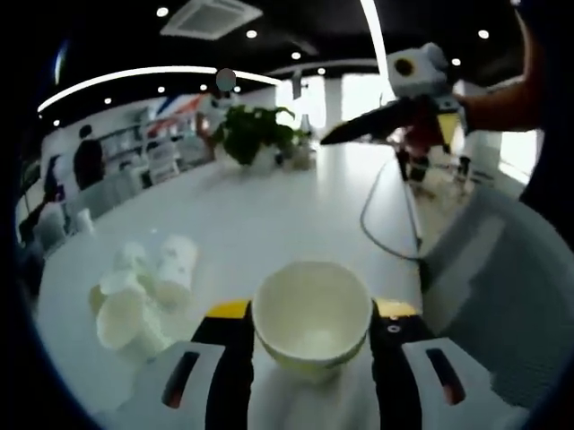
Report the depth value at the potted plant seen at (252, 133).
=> 632 mm.
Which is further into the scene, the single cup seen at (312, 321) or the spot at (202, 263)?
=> The spot at (202, 263).
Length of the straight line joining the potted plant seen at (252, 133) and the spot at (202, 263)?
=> 522 mm.
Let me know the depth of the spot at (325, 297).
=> 105 mm.
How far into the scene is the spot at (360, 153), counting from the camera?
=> 1188 mm.
